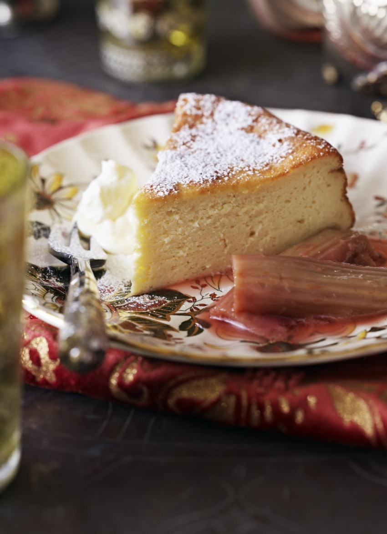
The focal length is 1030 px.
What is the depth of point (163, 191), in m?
0.490
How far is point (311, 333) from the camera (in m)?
0.449
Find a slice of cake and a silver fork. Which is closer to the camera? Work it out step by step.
Slice of cake: at (232, 191), depth ≈ 50.0 cm
Silver fork: at (80, 302), depth ≈ 42.0 cm
Compare the depths: 42.0 < 50.0
Closer to the camera: silver fork
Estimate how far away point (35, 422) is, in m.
0.427
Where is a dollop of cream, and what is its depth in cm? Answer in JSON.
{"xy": [109, 208], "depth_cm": 52.4}
